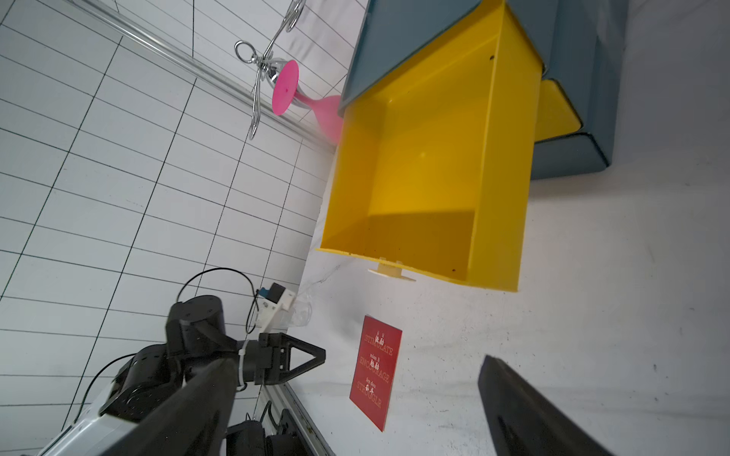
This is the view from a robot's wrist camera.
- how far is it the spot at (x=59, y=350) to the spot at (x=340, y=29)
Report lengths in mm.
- 881 mm
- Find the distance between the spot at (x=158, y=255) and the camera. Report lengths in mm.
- 667 mm
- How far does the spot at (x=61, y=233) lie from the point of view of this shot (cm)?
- 57.4 cm
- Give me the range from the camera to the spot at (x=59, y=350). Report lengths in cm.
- 56.5 cm
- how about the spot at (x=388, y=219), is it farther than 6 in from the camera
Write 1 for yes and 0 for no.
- 1
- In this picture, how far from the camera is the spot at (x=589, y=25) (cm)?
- 21.1 cm
